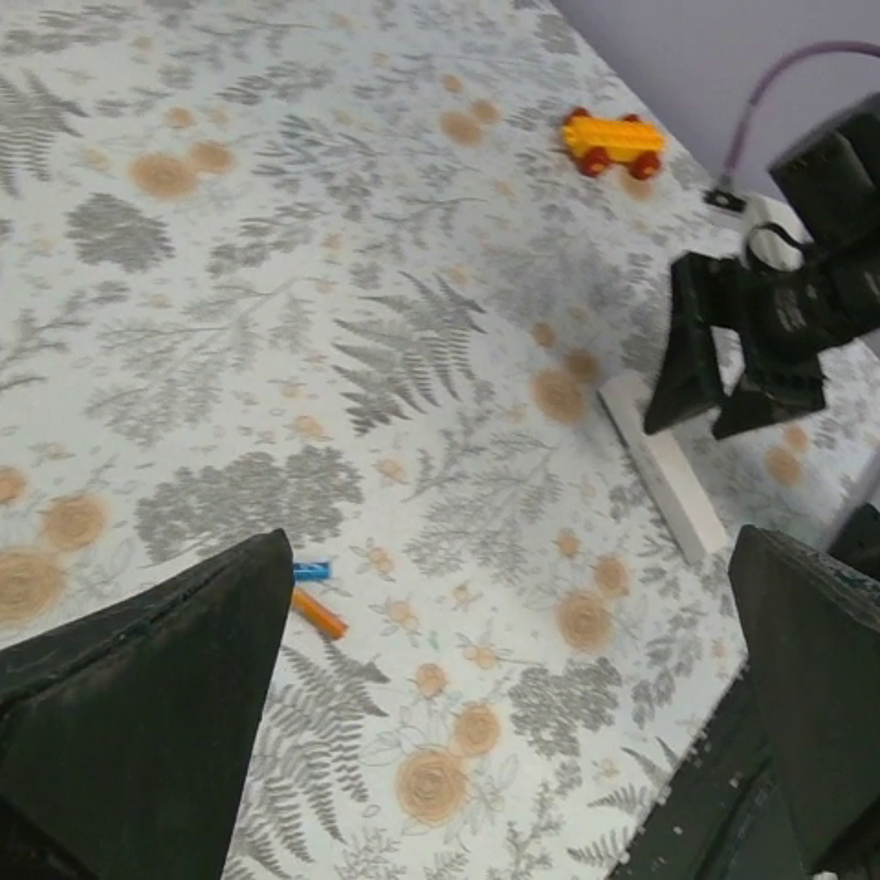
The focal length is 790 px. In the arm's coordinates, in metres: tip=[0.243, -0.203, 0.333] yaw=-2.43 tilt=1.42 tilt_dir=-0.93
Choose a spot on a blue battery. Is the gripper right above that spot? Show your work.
Blue battery: at (323, 576)
Going straight down, the gripper lands at: (247, 775)
Offset right in the picture ≈ 0.023 m
Offset up in the picture ≈ 0.108 m
Picture right, in the arm's axes = (cos(yaw), sin(yaw)) = (cos(-2.43), sin(-2.43)) = (-0.757, -0.653)
Picture up, in the arm's axes = (-sin(yaw), cos(yaw)) = (0.653, -0.757)
Move = offset right · picture right + offset up · picture up = 0.023 · (-0.757, -0.653) + 0.108 · (0.653, -0.757) = (0.053, -0.097) m
Goal = tip + move = (0.243, -0.203) + (0.053, -0.097) = (0.296, -0.300) m
Length of the move = √(0.053² + (-0.097)²) = 0.111 m
Lined up (within 0.02 m)? 0.111 ≥ 0.02, so no
